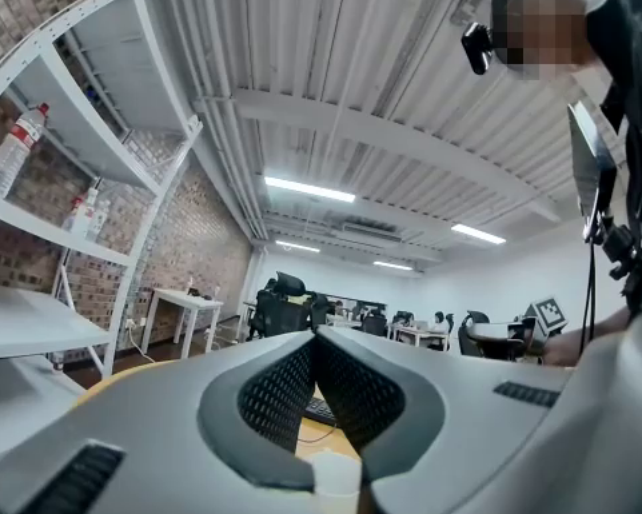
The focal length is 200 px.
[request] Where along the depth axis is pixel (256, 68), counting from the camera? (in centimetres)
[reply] About 140.2 cm
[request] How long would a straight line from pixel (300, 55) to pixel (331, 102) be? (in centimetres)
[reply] About 58.9 cm
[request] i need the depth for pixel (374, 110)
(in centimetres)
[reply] About 177.1 cm
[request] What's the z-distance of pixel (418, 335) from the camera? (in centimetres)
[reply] About 369.8 cm
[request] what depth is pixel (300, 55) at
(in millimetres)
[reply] About 1237 mm
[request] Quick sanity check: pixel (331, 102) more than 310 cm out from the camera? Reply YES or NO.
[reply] NO
